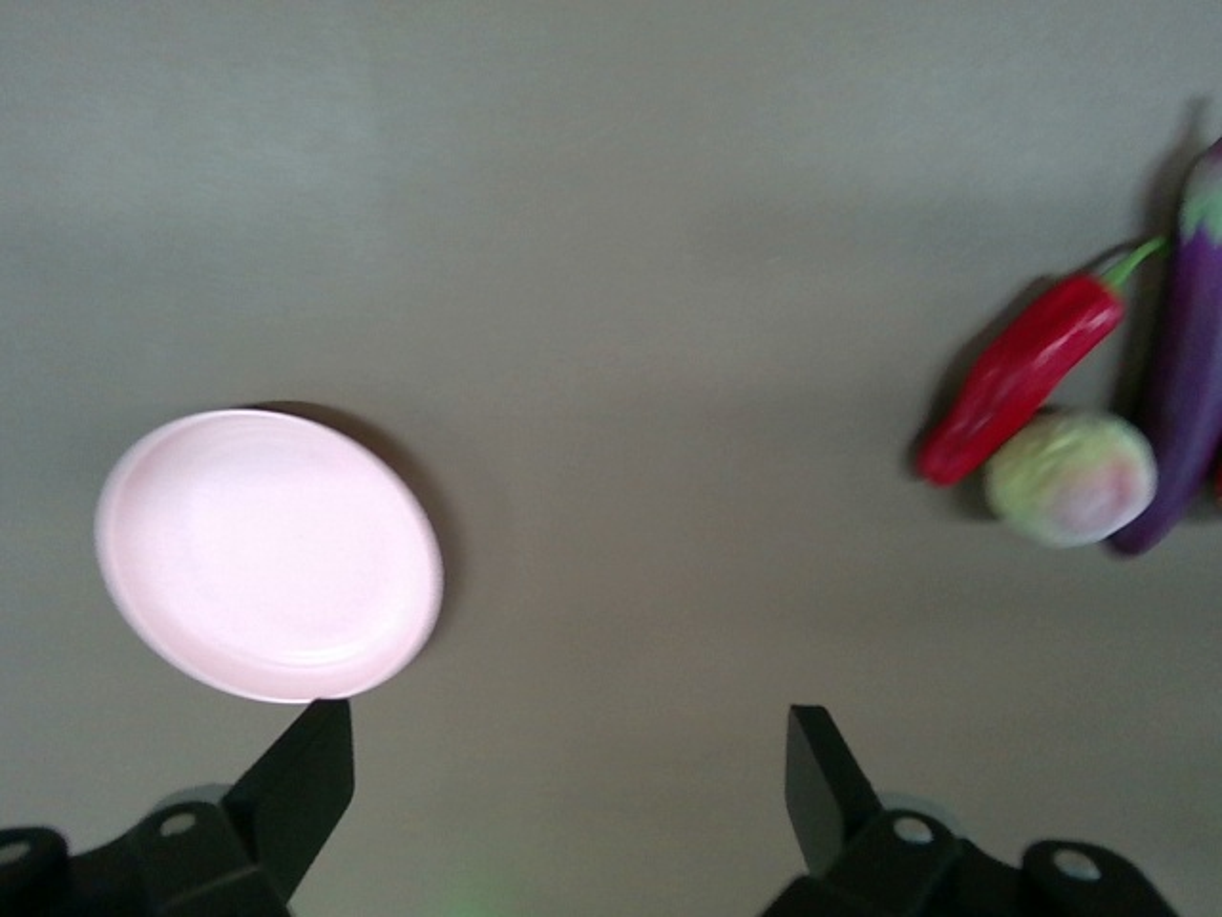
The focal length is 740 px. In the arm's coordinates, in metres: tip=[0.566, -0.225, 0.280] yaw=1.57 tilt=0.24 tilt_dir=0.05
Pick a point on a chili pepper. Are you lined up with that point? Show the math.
Chili pepper: pixel (1058, 329)
Where the gripper would land: (592, 414)
Gap right in the image ≈ 0.245 m
Gap up in the image ≈ 0.051 m
Image right, in the arm's axes = (cos(yaw), sin(yaw)) = (cos(1.57), sin(1.57)) = (0.001, 1.000)
Image up, in the arm's axes = (-sin(yaw), cos(yaw)) = (-1.000, 0.001)
Move = gap right × image right + gap up × image up = 0.245 × (0.001, 1.000) + 0.051 × (-1.000, 0.001) = (-0.051, 0.245) m
Goal = tip + move = (0.566, -0.225) + (-0.051, 0.245) = (0.515, 0.020) m
Distance to move = √((-0.051)² + 0.245²) = 0.250 m
Lined up (within 0.02 m)? 0.250 ≥ 0.02, so no
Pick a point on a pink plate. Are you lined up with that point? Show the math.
Pink plate: pixel (270, 554)
Where the gripper would land: (592, 414)
Gap right in the image ≈ -0.204 m
Gap up in the image ≈ -0.085 m
Image right, in the arm's axes = (cos(yaw), sin(yaw)) = (cos(1.57), sin(1.57)) = (0.001, 1.000)
Image up, in the arm's axes = (-sin(yaw), cos(yaw)) = (-1.000, 0.001)
Move = gap right × image right + gap up × image up = -0.204 × (0.001, 1.000) + (-0.085) × (-1.000, 0.001) = (0.085, -0.204) m
Goal = tip + move = (0.566, -0.225) + (0.085, -0.204) = (0.651, -0.429) m
Distance to move = √(0.085² + (-0.204)²) = 0.221 m
Lined up (within 0.02 m)? 0.221 ≥ 0.02, so no
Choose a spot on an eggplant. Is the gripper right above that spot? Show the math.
Eggplant: pixel (1177, 419)
Where the gripper would land: (592, 414)
Gap right in the image ≈ 0.322 m
Gap up in the image ≈ 0.001 m
Image right, in the arm's axes = (cos(yaw), sin(yaw)) = (cos(1.57), sin(1.57)) = (0.001, 1.000)
Image up, in the arm's axes = (-sin(yaw), cos(yaw)) = (-1.000, 0.001)
Move = gap right × image right + gap up × image up = 0.322 × (0.001, 1.000) + 0.001 × (-1.000, 0.001) = (-0.001, 0.322) m
Goal = tip + move = (0.566, -0.225) + (-0.001, 0.322) = (0.565, 0.097) m
Distance to move = √((-0.001)² + 0.322²) = 0.322 m
Lined up (within 0.02 m)? 0.322 ≥ 0.02, so no
